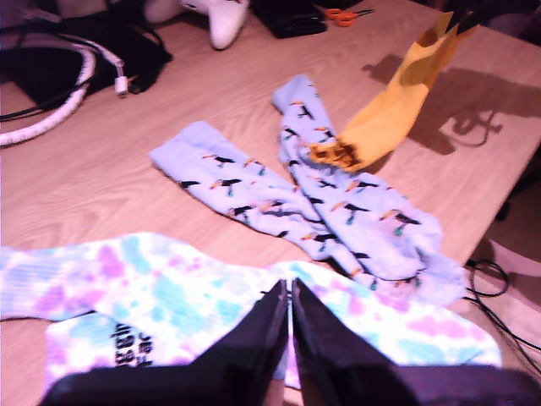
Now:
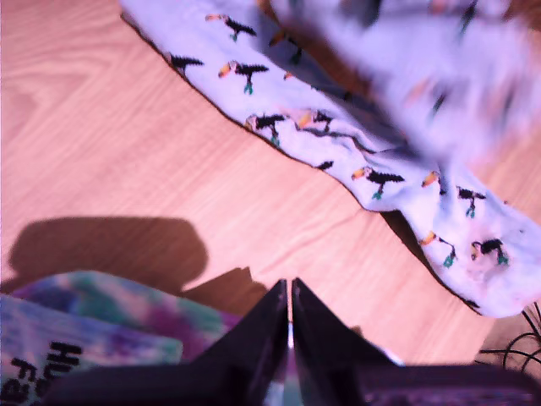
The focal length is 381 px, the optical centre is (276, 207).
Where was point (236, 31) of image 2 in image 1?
[221, 162]
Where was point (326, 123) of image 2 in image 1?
[279, 206]
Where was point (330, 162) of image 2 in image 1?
[286, 232]
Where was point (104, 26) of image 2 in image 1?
[141, 171]
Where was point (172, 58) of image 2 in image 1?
[182, 182]
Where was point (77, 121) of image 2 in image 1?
[121, 224]
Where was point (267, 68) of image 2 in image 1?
[241, 180]
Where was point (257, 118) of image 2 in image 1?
[234, 209]
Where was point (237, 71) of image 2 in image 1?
[222, 184]
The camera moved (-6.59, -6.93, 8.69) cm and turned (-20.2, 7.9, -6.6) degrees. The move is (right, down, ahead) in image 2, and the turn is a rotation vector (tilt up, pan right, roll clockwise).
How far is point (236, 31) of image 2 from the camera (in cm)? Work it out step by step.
Same point in image 1: (221, 162)
Lens distortion: small
Without the rotation = (221, 162) rotated by (20.2, -7.9, 6.6) degrees = (170, -1)
Disparity in x = 170 − 236 = -66 px
Pixels from centre = 170 − 276 = -106 px
Depth = (focal length × move right − pixels from centre × move ahead) ÷ disparity = (381 × (-6.59) − (-106) × 8.69) ÷ (-66) = (-2510.79 − (-921.14)) ÷ (-66) = -1589.65 ÷ (-66) = 24.1 cm
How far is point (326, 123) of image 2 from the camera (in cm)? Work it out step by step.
Same point in image 1: (279, 206)
Lens distortion: small
Without the rotation = (279, 206) rotated by (20.2, -7.9, 6.6) degrees = (232, 62)
Disparity in x = 232 − 326 = -94 px
Pixels from centre = 232 − 276 = -44 px
Depth = (focal length × move right − pixels from centre × move ahead) ÷ disparity = (381 × (-6.59) − (-44) × 8.69) ÷ (-94) = (-2510.79 − (-382.36)) ÷ (-94) = -2128.43 ÷ (-94) = 22.6 cm
